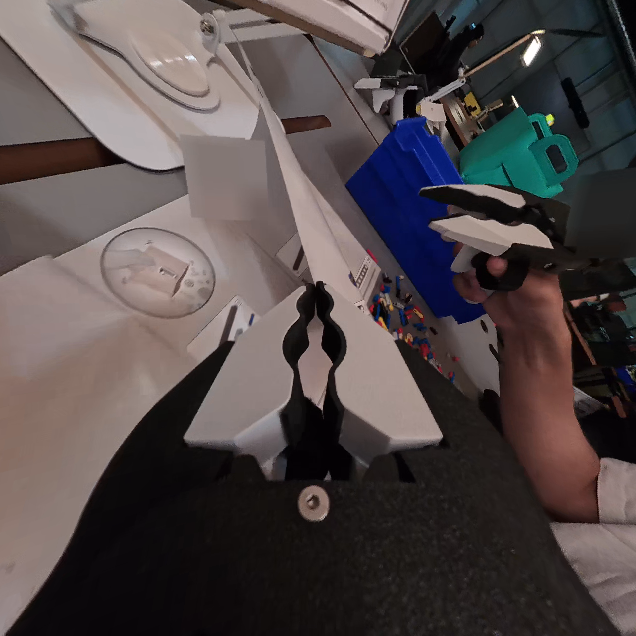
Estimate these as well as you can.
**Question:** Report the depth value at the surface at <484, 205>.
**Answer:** 24.9 cm

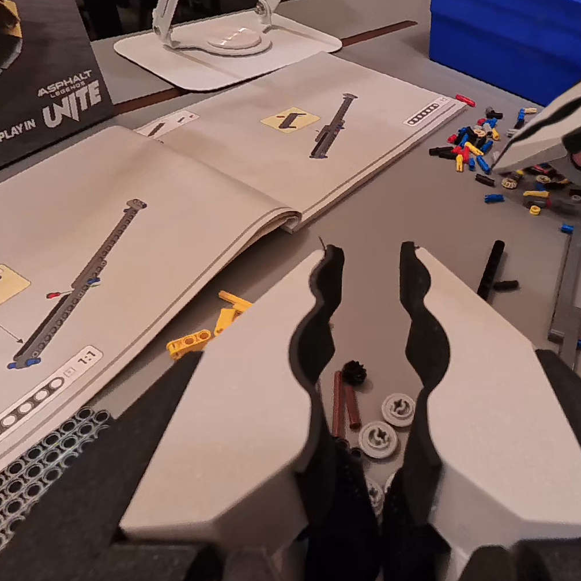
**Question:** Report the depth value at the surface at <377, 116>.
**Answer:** 44.9 cm

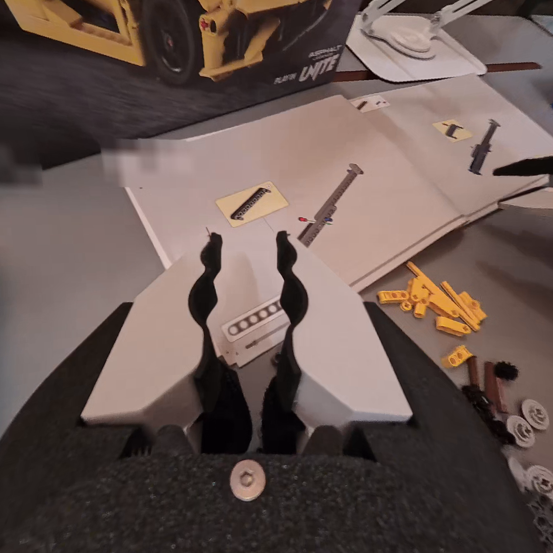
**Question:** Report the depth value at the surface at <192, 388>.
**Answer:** 6.8 cm

